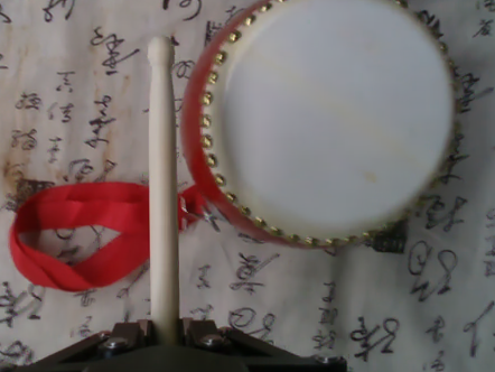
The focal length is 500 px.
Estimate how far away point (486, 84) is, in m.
0.423
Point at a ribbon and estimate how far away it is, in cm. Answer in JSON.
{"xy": [109, 205], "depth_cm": 40.4}
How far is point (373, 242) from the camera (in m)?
0.425
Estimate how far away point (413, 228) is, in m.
0.429
